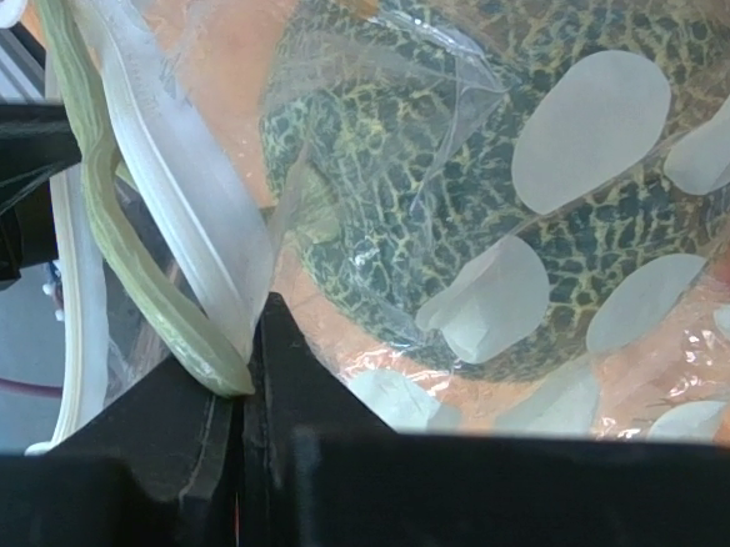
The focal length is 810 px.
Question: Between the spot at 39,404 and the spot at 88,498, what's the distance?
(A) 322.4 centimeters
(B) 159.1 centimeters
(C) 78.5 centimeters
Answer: (C)

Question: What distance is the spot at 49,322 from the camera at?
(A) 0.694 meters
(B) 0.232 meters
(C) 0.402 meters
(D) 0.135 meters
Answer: (A)

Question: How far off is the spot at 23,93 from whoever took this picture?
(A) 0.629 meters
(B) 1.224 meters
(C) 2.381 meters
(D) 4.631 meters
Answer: (A)

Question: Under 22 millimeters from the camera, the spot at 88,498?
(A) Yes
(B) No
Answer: (B)

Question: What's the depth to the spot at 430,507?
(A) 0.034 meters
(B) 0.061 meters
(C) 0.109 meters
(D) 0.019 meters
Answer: (A)

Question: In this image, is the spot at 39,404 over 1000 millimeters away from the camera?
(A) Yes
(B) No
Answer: (B)

